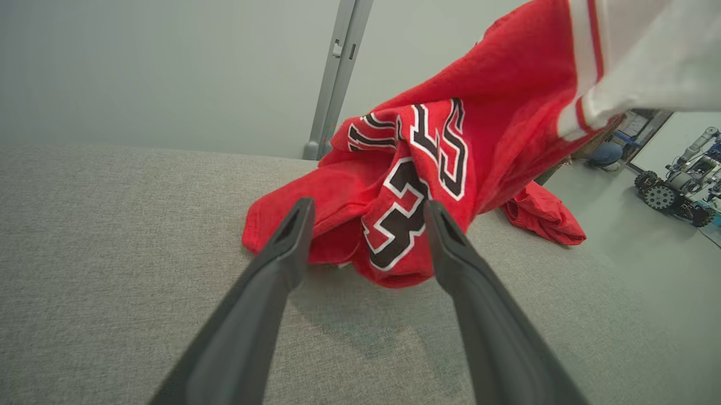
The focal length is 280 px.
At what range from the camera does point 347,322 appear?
22.6cm

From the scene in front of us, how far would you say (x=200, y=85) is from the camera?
55.4cm

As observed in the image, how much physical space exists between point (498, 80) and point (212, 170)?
315 millimetres

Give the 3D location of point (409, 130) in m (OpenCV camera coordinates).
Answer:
(0.027, -0.035, 0.149)

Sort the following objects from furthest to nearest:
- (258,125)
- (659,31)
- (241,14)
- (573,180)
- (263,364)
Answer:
(573,180) → (258,125) → (241,14) → (659,31) → (263,364)

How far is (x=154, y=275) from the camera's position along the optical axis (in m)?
0.20

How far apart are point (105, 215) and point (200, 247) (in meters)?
0.09

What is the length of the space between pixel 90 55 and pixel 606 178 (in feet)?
11.30

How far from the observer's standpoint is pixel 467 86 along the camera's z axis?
16.6cm

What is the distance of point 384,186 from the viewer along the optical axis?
0.15 metres

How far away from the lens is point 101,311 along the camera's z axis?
0.576 ft

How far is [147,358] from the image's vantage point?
0.543 feet

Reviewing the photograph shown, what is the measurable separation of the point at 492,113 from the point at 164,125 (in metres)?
0.65

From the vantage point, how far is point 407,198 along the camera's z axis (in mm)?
158

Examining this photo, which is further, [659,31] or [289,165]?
[289,165]

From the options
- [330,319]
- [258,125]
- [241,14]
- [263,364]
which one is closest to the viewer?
[263,364]

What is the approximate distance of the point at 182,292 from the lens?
20.2 cm

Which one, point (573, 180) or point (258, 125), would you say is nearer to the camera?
point (258, 125)

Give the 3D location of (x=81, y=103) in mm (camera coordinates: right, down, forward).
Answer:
(-536, -175, 498)

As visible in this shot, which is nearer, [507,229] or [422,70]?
[507,229]

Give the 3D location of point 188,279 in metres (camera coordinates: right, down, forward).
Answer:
(-0.135, 0.067, 0.212)

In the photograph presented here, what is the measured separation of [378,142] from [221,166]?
0.25 meters

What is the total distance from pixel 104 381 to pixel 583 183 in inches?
114.67
